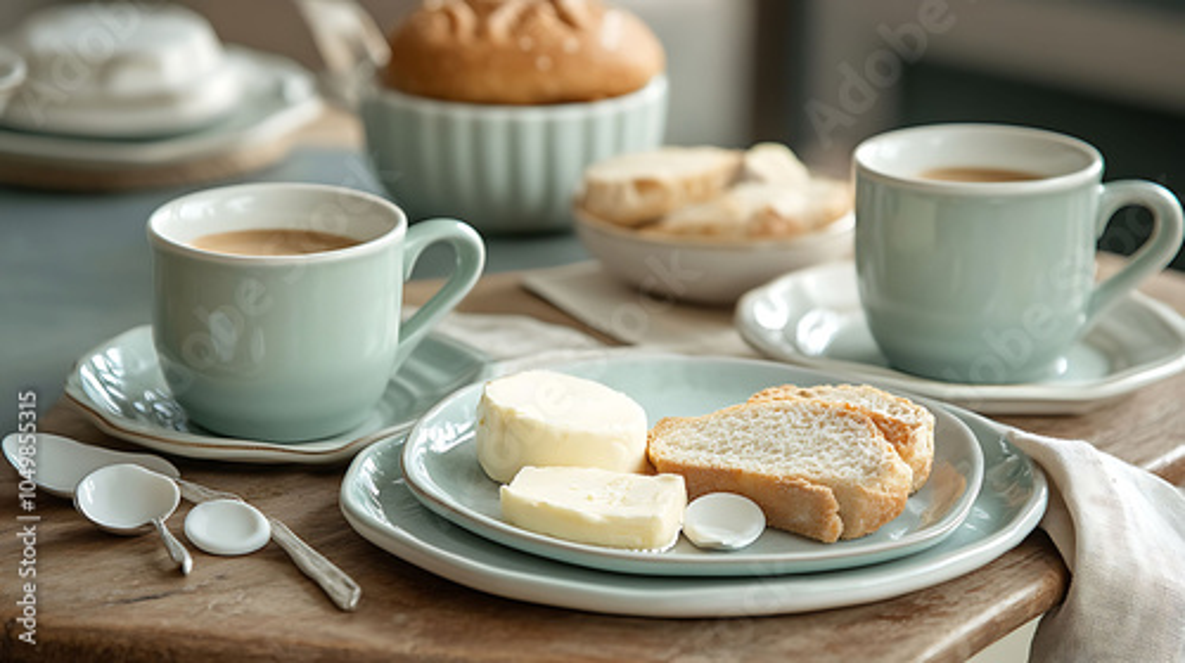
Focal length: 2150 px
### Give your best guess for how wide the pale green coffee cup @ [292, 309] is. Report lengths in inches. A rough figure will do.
4

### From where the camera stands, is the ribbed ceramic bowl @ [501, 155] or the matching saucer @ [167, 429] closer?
matching saucer

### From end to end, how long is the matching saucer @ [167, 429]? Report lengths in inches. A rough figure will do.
6

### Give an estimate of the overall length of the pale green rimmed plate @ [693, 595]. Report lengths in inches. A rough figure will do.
9

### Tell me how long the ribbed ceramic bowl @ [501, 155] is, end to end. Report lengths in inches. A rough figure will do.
6

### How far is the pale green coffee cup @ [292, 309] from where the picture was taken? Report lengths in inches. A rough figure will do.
30

